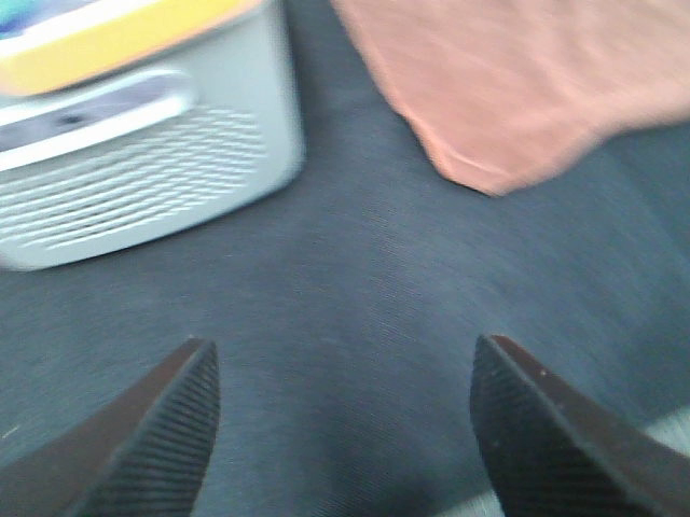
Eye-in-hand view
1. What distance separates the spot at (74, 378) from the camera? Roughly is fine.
Looks like 35 cm.
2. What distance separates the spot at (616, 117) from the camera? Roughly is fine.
Looks like 41 cm.
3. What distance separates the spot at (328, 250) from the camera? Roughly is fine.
Looks like 38 cm.
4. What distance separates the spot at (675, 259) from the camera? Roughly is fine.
Looks like 36 cm.
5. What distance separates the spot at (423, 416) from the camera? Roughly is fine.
Looks like 32 cm.
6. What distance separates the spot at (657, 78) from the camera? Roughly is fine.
Looks like 43 cm.
